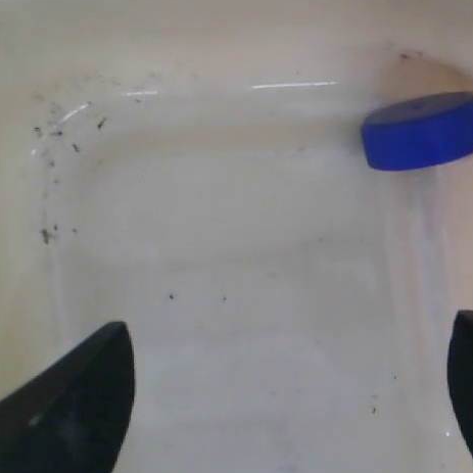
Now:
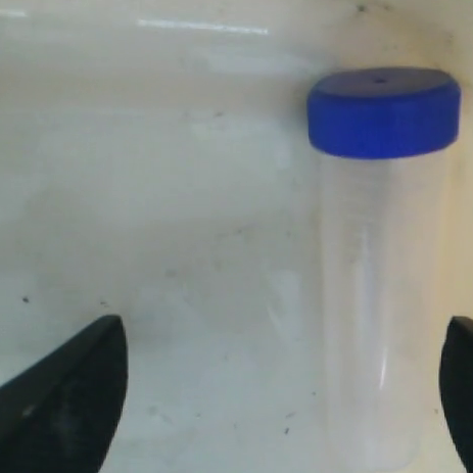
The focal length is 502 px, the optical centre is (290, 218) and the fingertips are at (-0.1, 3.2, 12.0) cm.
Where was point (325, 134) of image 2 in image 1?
[377, 155]
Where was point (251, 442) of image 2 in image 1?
[345, 417]
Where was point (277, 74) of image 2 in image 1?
[343, 113]
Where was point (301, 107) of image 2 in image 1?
[358, 137]
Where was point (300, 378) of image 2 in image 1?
[384, 364]
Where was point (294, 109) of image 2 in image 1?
[354, 139]
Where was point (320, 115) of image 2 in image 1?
[372, 141]
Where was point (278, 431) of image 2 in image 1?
[366, 410]
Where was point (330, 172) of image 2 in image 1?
[385, 184]
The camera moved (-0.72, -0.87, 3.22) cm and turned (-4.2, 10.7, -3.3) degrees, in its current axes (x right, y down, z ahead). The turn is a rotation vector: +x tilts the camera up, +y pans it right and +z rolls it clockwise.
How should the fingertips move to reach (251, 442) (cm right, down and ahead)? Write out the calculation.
Same point in image 1: (345, 417)
Lens distortion: small
Without the rotation = (345, 417) rotated by (4.2, -10.7, 3.3) degrees = (241, 375)
Shift in y = 375 - 442 = -67 px
Pixels from centre = 375 - 218 = 157 px
Depth = (focal length * move down - pixels from centre * move ahead) / shift = (502 * (-0.87) - 157 * 3.22) / (-67) = (-436.74 - 505.54) / (-67) = -942.28 / (-67) = 14.1 cm
Right of the camera = (x - centre x) * depth / focal length = (251 - 290) * 14.1 / 502 = -1.1 cm
Down from the camera = (y - centre y) * depth / focal length = (442 - 218) * 14.1 / 502 = 6.3 cm
From the fingertips = (right, down, depth) - fingertips = (-1.1, 6.3, 14.1) - (-0.1, 3.2, 12.0) = (-1.0, 3.1, 2.1) cm
Between the fingers? no
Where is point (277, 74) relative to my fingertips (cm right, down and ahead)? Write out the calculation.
Same point in image 1: (343, 113)
Lens distortion: small
Without the rotation = (343, 113) rotated by (4.2, -10.7, 3.3) degrees = (256, 75)
Shift in x = 256 - 277 = -21 px
Pixels from centre = 256 - 290 = -34 px
Depth = (focal length * move right - pixels from centre * move ahead) / shift = (502 * (-0.72) - (-34) * 3.22) / (-21) = (-361.44 - (-109.48)) / (-21) = -251.96 / (-21) = 12.0 cm
Right of the camera = (x - centre x) * depth / focal length = (277 - 290) * 12.0 / 502 = -0.3 cm
Down from the camera = (y - centre y) * depth / focal length = (74 - 218) * 12.0 / 502 = -3.4 cm
From the fingertips = (right, down, depth) - fingertips = (-0.3, -3.4, 12.0) - (-0.1, 3.2, 12.0) = (-0.2, -6.6, 0.0) cm
Between the fingers? no
